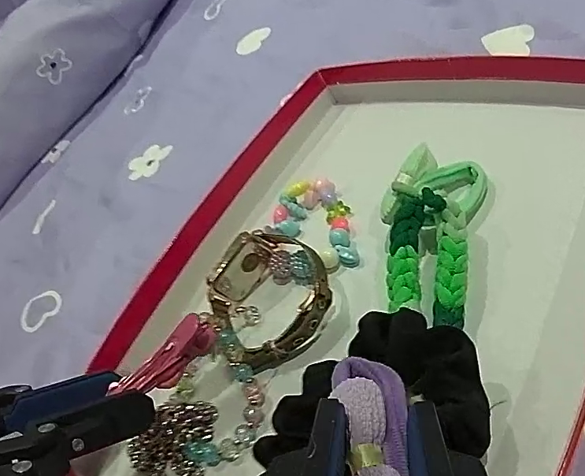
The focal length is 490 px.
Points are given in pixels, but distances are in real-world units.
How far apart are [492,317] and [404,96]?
16.7 cm

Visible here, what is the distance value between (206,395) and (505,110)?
20.9cm

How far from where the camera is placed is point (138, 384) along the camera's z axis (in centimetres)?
18.8

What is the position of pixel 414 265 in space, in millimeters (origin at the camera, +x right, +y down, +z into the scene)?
(46, 10, 180)

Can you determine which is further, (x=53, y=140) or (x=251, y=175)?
(x=53, y=140)

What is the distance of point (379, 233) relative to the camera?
223 millimetres

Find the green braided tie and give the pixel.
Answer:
[453, 268]

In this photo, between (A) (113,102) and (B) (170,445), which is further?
(A) (113,102)

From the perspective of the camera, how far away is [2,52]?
515 mm

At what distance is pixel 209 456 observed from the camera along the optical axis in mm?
183

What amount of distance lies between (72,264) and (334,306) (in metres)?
0.238

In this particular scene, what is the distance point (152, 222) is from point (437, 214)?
0.684 feet

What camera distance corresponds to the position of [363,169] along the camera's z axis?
260 mm

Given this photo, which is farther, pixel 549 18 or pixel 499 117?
pixel 549 18

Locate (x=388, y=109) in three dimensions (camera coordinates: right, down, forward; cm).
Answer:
(5.7, -8.0, 28.8)

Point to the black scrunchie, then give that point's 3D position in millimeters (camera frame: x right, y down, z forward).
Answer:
(440,372), at (44, 40, 136)

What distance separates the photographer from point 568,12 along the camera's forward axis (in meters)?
0.260

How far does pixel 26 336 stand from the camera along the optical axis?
1.027ft

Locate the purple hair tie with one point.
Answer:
[373, 459]

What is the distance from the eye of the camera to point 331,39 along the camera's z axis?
37.3 centimetres
